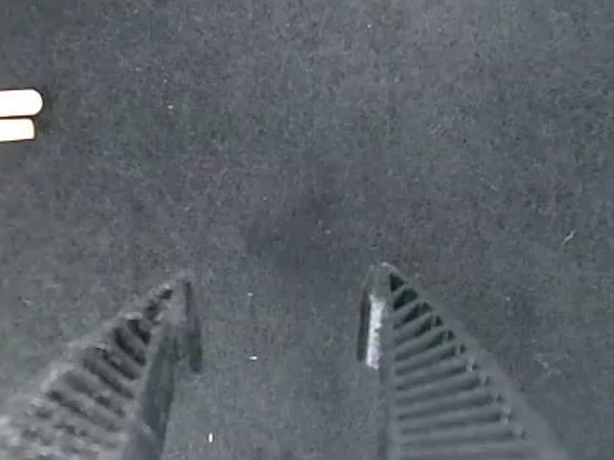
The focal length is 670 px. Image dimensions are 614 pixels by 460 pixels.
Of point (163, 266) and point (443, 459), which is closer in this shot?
point (443, 459)

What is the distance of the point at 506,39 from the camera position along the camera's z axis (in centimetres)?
16.7

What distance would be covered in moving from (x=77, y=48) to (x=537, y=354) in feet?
0.443

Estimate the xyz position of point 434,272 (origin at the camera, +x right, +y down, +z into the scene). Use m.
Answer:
(0.031, 0.011, 0.169)

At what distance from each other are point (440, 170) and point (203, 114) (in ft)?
0.195

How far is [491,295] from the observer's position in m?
0.171

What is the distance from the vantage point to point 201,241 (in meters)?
0.162

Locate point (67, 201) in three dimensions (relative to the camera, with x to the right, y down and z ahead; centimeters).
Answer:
(-5.8, -0.7, 15.8)

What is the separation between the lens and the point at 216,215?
162mm

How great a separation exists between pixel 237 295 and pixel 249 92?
50mm

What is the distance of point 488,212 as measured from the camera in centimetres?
17.0

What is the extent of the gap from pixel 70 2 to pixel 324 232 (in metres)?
0.083

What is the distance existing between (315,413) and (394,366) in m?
0.066

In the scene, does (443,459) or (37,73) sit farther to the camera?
(37,73)

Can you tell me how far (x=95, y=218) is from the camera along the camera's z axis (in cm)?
15.9

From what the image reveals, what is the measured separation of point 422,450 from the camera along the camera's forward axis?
0.092 m

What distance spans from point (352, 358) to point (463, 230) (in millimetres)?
42

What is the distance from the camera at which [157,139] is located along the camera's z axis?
16.0cm

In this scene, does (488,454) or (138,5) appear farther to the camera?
(138,5)

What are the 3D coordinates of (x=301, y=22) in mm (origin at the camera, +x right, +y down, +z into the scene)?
(-1, -50, 162)

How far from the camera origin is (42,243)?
0.518ft
